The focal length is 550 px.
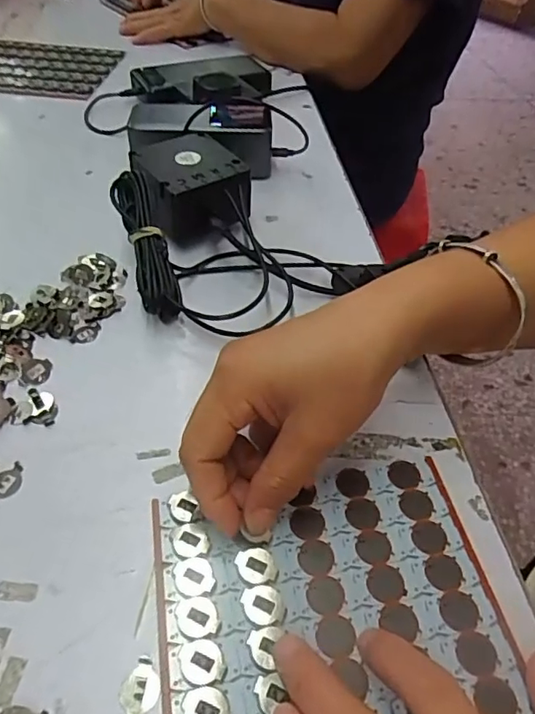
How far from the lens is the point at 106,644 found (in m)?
0.25

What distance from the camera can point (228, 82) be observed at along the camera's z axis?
56.8 centimetres

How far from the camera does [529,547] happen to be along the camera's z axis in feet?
3.48

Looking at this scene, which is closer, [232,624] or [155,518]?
[232,624]

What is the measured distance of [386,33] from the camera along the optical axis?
65.1 centimetres

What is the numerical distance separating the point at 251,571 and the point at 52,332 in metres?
0.21

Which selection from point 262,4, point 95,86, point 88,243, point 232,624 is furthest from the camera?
point 262,4

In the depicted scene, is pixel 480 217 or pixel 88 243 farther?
pixel 480 217

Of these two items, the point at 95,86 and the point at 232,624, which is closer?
the point at 232,624

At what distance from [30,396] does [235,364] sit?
0.15 m

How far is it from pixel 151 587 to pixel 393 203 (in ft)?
2.74

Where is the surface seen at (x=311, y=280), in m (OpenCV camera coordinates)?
(0.034, -0.059, 0.422)

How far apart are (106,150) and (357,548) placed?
45.6 centimetres

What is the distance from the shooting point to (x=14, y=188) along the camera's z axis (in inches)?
19.69

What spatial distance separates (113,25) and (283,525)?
2.740ft

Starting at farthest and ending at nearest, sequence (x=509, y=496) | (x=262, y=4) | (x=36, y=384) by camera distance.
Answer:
(x=509, y=496) > (x=262, y=4) > (x=36, y=384)

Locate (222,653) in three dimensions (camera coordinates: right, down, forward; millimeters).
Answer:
(-20, 129, 243)

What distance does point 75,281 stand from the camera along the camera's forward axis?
1.319 ft

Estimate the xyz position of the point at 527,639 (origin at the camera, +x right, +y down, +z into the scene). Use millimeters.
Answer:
(118, 128, 251)

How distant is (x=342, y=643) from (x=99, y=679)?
10.6 centimetres

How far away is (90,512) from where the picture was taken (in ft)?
0.94

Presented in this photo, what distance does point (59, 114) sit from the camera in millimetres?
601

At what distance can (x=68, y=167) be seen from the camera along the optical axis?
525 millimetres
